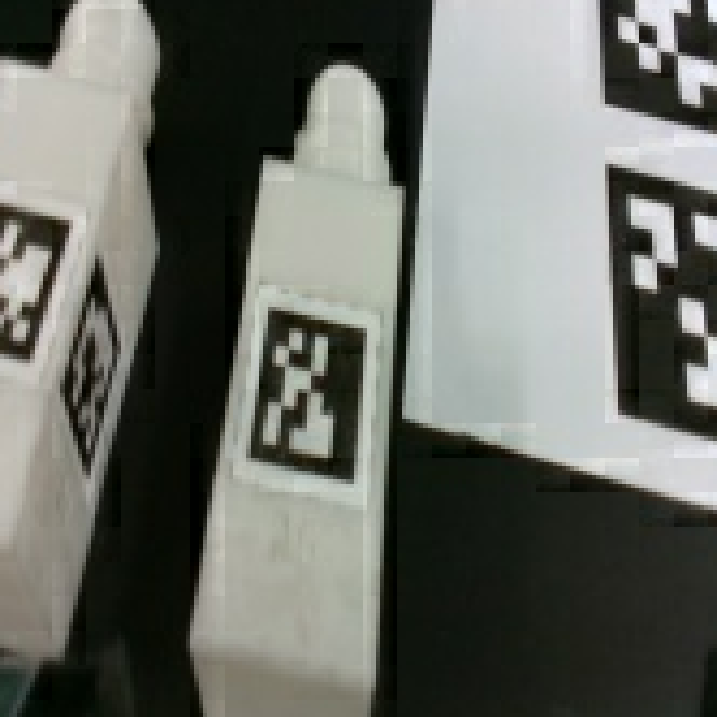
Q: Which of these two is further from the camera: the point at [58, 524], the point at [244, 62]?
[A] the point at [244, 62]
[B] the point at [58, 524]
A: [A]
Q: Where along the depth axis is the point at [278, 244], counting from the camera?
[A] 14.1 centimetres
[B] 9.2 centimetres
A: [A]
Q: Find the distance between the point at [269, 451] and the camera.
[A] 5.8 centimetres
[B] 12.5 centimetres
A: [B]
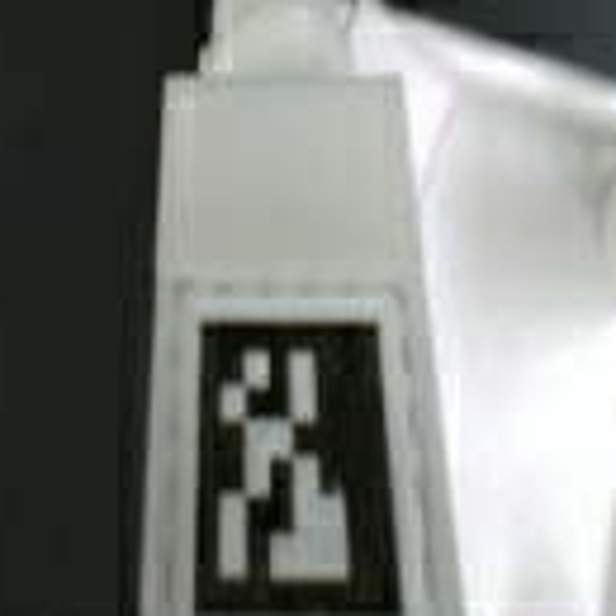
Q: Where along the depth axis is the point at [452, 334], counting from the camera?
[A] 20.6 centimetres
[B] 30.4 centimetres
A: [B]
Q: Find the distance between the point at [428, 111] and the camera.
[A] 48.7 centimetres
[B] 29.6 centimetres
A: [B]
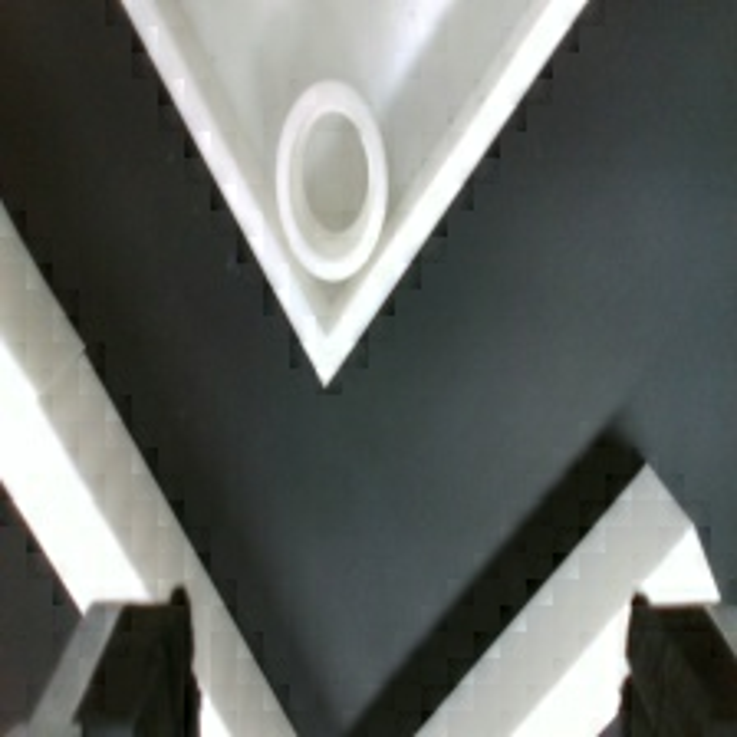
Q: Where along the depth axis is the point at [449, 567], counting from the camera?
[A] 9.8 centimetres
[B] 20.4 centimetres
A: [B]
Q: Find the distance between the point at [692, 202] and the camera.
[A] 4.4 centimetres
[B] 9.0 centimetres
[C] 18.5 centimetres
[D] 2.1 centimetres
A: [C]
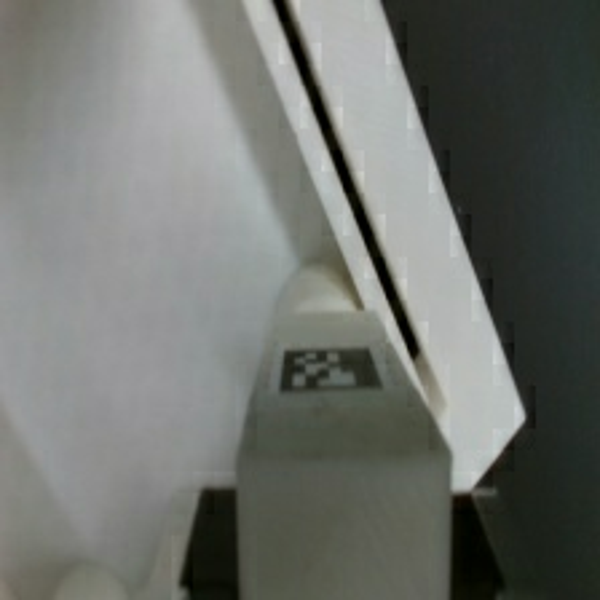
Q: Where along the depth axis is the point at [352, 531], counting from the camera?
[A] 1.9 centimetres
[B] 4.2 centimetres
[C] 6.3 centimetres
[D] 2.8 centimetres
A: [C]
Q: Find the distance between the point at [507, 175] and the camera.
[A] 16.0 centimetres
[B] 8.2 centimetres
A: [A]
